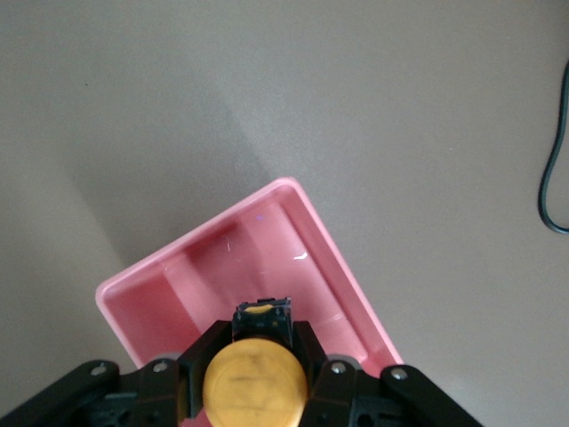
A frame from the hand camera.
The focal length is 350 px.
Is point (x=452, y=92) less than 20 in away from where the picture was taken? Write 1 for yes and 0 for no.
1
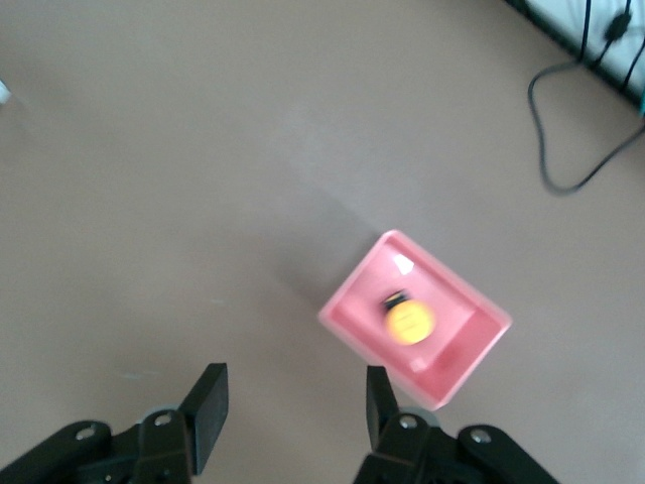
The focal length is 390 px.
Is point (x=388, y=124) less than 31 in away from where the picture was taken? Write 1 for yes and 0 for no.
1
